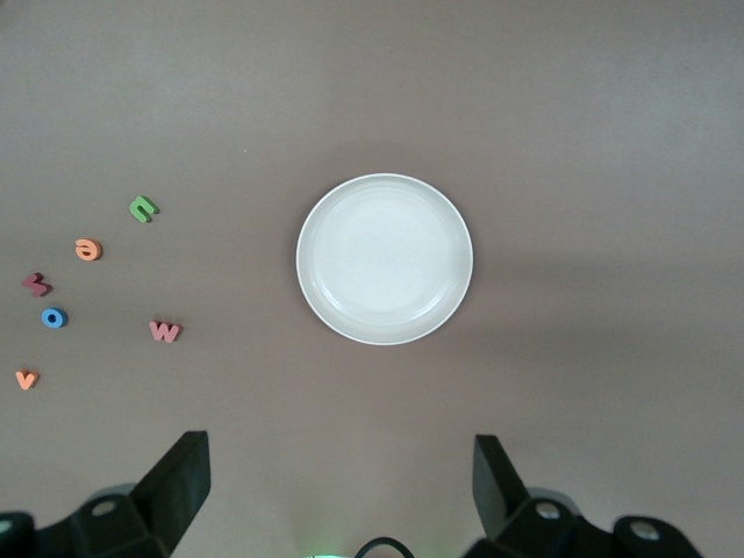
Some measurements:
How big is the sideways gap from the hand to the beige plate at (386, 259), and which way in centimeters? Tell me briefly. From here, 2.8cm right.
What vertical jog, in the gripper frame, puts the fingertips in line with the beige plate at (386, 259) in centimeters? Tell me briefly. Moving 4.2cm up aligns it.
what's the forward distance to the beige plate at (386, 259) from the fingertips along the gripper's pointing direction
(Unit: centimeters) Tell me briefly. Looks like 37.0cm.
